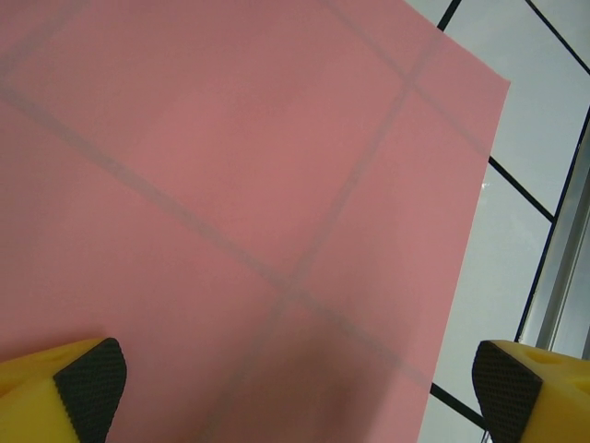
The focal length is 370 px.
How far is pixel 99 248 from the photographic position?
0.326ft

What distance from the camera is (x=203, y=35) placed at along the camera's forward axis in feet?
0.394

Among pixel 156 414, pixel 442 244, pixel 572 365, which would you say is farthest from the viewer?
pixel 442 244

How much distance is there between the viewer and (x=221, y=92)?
12.0 cm

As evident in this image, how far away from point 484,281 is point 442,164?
0.052 meters

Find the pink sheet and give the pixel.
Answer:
[230,185]

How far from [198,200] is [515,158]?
0.489 feet

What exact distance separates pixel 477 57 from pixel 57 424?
0.205 meters

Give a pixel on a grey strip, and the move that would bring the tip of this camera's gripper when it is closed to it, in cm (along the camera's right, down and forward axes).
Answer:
(573, 258), offset (13.6, -1.7, 8.3)

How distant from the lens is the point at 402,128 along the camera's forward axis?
147mm

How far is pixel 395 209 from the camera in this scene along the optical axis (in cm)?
14.0

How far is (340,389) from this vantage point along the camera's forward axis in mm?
120

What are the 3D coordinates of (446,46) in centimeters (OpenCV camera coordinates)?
(7.0, -8.1, 16.5)

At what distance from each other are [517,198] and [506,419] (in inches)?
4.65

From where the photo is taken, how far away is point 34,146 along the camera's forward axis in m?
0.097

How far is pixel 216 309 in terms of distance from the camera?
0.109 meters

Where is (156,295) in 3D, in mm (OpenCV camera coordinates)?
(-39, 20, 103)

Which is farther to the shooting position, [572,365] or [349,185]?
[349,185]

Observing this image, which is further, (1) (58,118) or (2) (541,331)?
(2) (541,331)
